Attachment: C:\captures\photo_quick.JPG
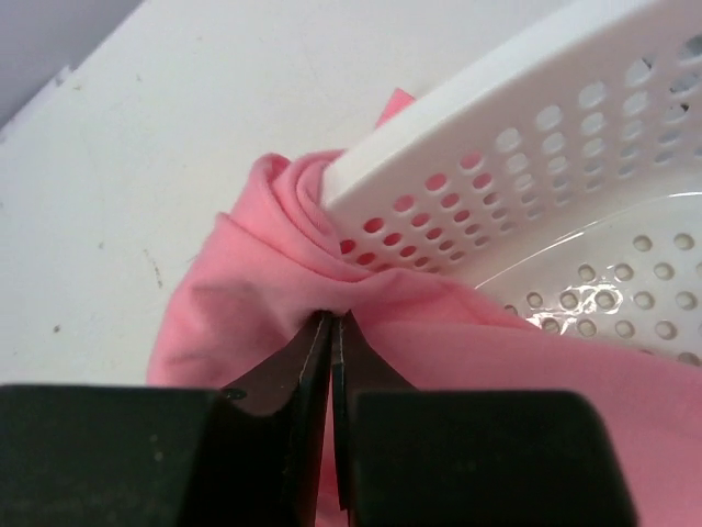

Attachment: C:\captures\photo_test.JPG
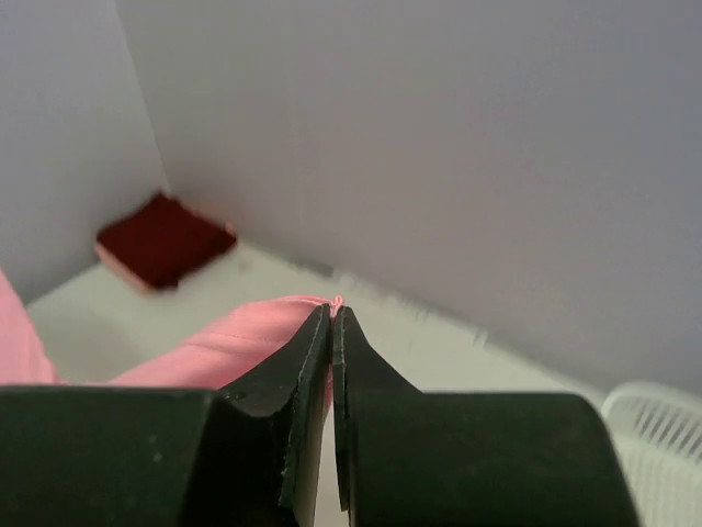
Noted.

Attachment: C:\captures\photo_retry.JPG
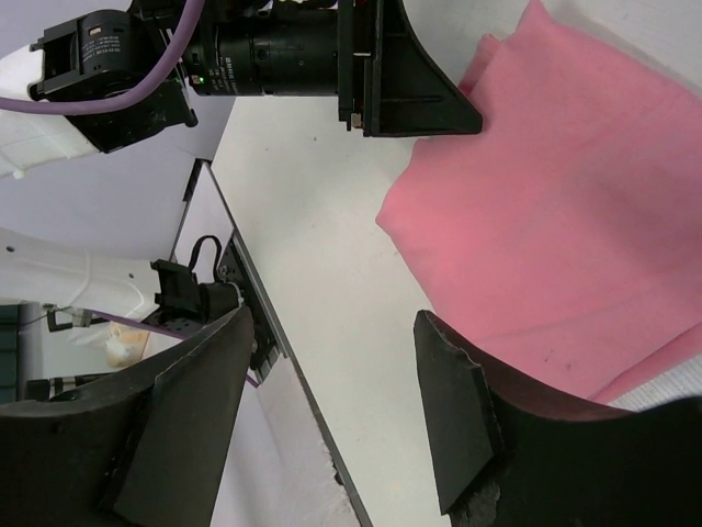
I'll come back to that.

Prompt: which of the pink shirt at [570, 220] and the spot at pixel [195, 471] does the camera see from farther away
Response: The pink shirt at [570, 220]

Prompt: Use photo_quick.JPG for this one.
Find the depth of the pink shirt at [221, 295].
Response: 0.137 m

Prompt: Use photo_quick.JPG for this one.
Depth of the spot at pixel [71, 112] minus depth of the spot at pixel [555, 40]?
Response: 0.273 m

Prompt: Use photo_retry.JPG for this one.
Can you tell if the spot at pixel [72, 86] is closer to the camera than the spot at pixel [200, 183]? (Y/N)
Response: Y

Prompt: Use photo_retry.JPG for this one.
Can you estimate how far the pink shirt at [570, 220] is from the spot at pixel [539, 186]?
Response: 0.033 m

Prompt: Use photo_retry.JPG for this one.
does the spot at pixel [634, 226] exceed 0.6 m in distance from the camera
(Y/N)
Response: N

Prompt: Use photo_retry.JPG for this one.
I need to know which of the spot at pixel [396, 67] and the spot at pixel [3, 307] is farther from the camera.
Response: The spot at pixel [3, 307]

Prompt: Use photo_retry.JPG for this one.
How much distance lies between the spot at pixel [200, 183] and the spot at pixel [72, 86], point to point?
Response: 0.557 m

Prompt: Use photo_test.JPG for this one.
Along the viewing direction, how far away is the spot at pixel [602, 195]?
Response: 0.527 m

